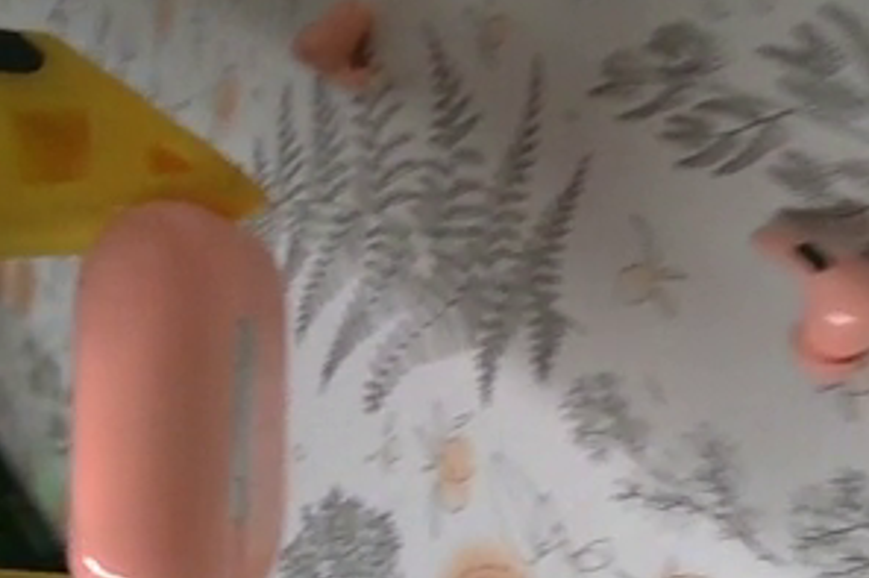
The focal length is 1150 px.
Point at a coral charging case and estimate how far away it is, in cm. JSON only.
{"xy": [180, 330], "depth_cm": 14.5}
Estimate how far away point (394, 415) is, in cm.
29.1
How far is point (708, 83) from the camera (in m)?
0.216
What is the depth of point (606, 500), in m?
0.235
